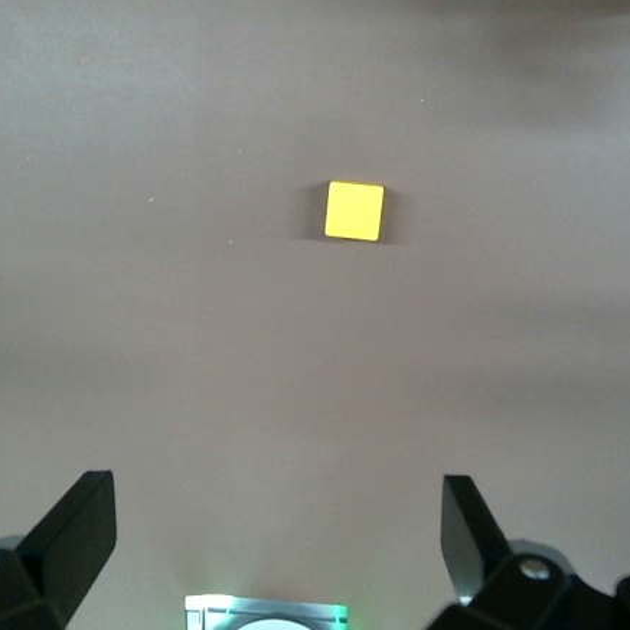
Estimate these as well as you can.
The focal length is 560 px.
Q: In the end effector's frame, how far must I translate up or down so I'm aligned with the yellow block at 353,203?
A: It's 9.4 centimeters up in the gripper's frame.
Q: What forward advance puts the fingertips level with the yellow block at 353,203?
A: Still 35.6 centimeters.
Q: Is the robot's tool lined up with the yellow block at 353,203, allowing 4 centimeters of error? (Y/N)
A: N
